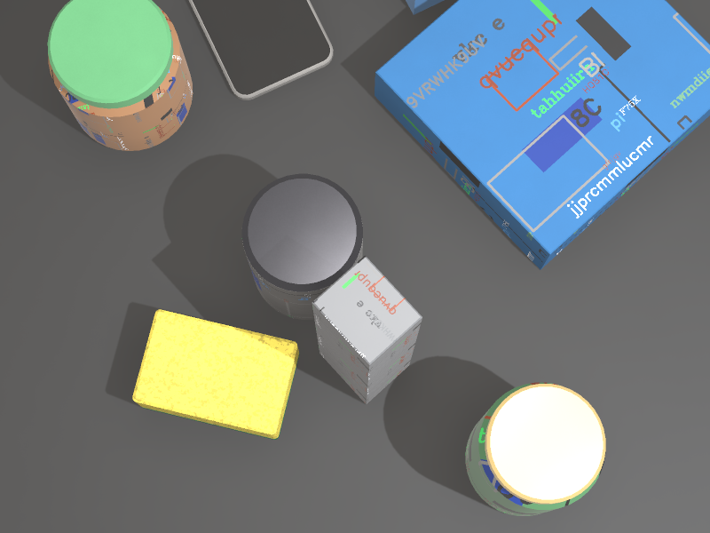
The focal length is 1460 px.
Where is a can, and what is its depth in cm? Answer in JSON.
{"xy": [301, 241], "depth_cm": 88.8}
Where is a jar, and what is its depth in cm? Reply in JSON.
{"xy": [536, 449], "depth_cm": 84.3}
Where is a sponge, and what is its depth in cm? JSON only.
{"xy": [216, 374], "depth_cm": 94.1}
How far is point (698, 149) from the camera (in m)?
1.014
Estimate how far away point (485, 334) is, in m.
0.988
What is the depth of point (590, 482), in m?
0.841
